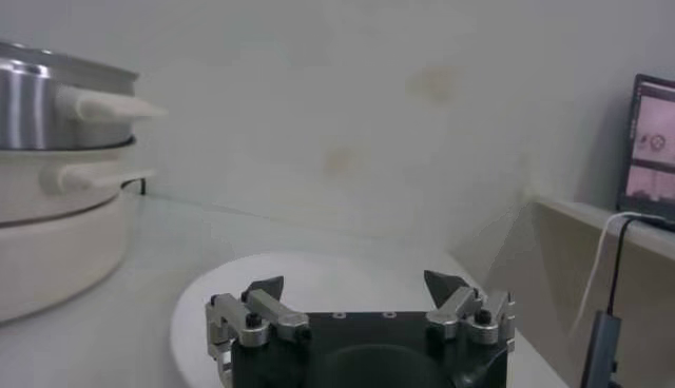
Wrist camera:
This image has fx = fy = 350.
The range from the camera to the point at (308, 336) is 149 mm.
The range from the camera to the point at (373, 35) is 626 mm.
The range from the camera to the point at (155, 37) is 616 mm.
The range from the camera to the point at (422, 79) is 646 mm.
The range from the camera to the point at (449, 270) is 612 mm.
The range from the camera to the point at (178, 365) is 250 mm.
